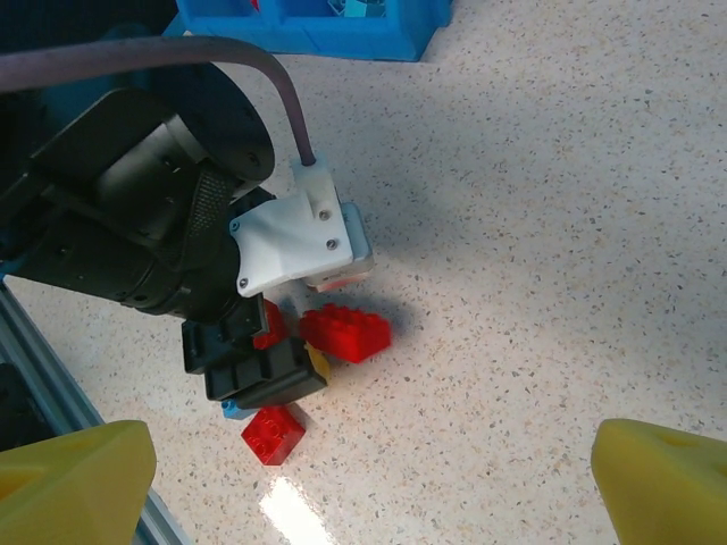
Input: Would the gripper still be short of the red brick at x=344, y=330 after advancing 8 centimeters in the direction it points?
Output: yes
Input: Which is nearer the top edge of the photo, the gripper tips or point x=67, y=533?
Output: The gripper tips are closer to the top edge than point x=67, y=533.
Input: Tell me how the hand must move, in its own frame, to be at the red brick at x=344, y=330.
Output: Move 0.6 inches to the left, 3.3 inches down and 6.8 inches forward.
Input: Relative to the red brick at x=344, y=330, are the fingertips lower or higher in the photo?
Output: In the photo, the fingertips appear lower than the red brick at x=344, y=330.
